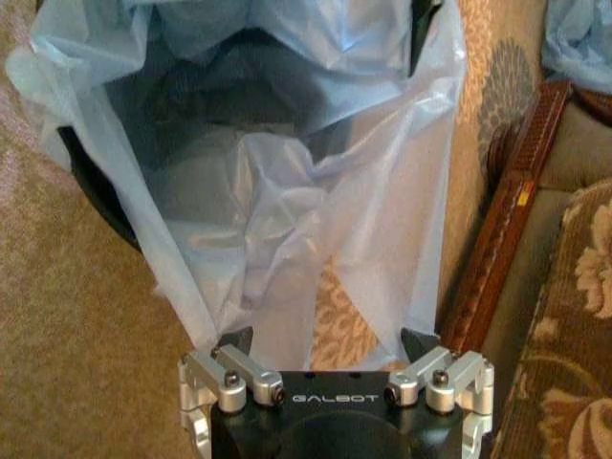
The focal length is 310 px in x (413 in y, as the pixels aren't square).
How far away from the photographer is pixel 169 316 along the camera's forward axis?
445 millimetres
